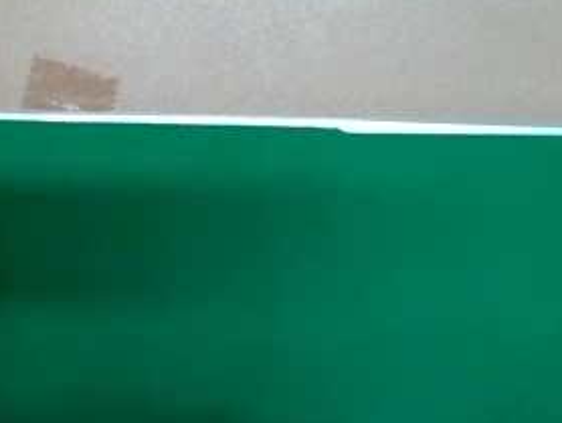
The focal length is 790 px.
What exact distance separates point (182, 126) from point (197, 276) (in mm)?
37

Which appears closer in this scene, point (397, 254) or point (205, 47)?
point (397, 254)

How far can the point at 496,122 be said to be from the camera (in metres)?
0.271

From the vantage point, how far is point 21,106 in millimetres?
248

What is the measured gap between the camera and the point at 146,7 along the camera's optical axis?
24.9 cm

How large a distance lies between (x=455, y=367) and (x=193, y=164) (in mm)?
83

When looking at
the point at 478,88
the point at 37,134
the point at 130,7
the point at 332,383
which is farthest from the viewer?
the point at 478,88

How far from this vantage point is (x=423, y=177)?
0.197m

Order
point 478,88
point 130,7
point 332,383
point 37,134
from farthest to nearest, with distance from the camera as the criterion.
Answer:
point 478,88 > point 130,7 > point 332,383 > point 37,134

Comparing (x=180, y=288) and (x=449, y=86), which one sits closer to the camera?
(x=180, y=288)

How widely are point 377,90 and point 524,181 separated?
7.6 cm

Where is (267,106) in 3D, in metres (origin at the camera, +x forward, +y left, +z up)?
(0.260, 0.005, 0.035)

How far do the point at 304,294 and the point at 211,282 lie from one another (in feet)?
0.076

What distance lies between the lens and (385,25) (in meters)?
0.261

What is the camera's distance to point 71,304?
189 millimetres

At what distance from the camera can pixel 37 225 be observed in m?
0.185

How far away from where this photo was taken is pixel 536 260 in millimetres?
204

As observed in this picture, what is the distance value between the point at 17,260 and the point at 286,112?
0.110 metres

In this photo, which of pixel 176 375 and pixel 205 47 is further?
pixel 205 47

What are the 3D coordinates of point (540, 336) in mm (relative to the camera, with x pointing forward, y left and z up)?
(208, -64, -31)

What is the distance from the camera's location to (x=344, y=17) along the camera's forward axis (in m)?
0.259

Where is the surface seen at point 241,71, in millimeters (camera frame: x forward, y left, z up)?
(257, 13, 46)
